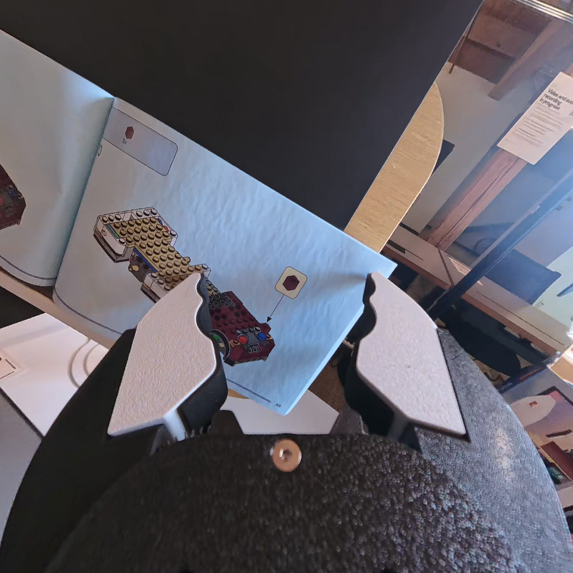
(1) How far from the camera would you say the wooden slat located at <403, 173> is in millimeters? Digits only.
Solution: 132
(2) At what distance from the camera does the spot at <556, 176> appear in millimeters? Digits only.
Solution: 2424
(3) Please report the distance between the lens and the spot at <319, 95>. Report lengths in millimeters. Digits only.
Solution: 125
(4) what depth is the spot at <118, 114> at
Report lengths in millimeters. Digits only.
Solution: 126
